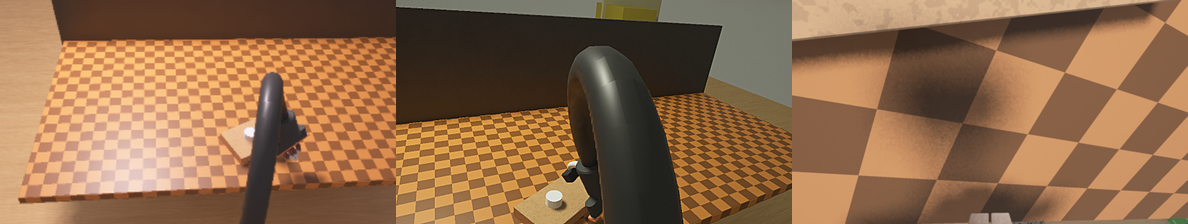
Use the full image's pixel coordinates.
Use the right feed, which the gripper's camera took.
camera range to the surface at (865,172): 5.2 inches.
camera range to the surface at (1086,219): 9.4 inches.
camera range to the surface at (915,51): 4.2 inches.
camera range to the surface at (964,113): 5.2 inches.
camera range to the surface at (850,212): 5.7 inches.
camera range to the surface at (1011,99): 5.3 inches.
